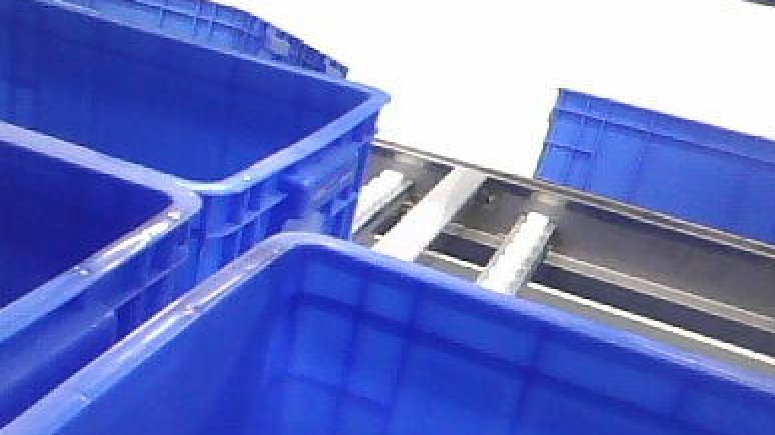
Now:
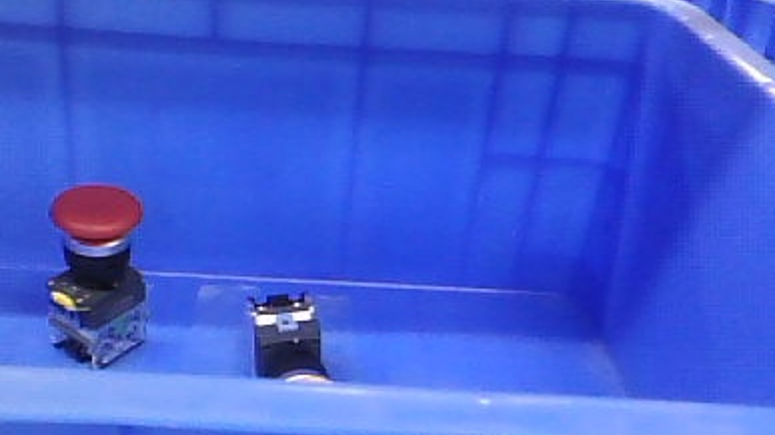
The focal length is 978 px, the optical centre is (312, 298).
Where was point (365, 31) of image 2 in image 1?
out of view
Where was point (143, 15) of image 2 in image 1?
[611, 380]
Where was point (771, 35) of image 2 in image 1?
out of view
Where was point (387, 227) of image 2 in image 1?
out of view
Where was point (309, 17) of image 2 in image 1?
out of view
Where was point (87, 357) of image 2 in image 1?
out of view
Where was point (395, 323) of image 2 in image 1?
out of view
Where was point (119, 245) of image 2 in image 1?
out of view
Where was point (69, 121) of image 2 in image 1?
out of view
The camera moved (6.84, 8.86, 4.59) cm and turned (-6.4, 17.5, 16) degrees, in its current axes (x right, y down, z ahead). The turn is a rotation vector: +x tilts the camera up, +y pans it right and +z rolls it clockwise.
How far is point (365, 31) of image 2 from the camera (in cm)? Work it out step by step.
Match in image 1: out of view, so can't triangulate
Estimated depth: about 43.1 cm
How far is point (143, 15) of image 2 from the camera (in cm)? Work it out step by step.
Match in image 1: (611, 380)
Lens distortion: small
Corrected for the turn = (611, 380) rotated by (6.4, -17.5, -16) degrees = (302, 229)
Shift in y = 229 - 15 = 214 px
Pixels from centre = 229 - 298 = -69 px
Depth = (focal length * move down - pixels from centre * move ahead) / shift = (978 * 8.86 - (-69) * 4.59) / 214 = (8665.08 - (-316.71)) / 214 = 8981.79 / 214 = 42.0 cm
